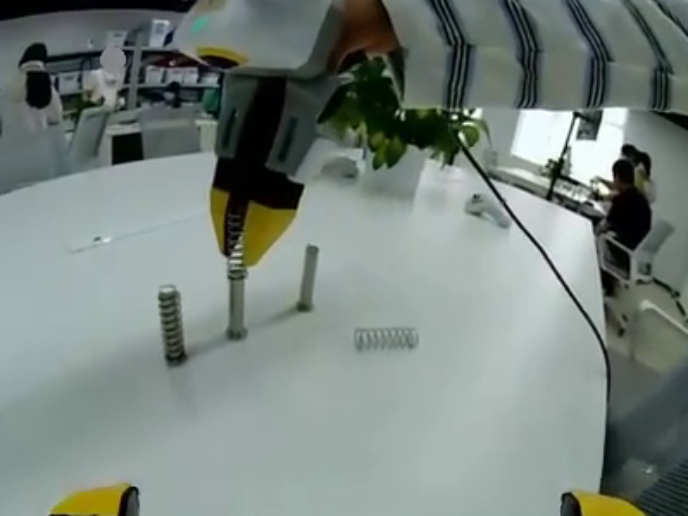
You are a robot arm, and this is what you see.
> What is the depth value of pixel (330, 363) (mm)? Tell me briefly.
Close to 261 millimetres.
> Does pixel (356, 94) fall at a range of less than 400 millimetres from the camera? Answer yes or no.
no
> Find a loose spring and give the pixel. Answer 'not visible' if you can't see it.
(387, 339)
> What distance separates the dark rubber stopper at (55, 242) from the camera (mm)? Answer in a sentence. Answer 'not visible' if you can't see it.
not visible
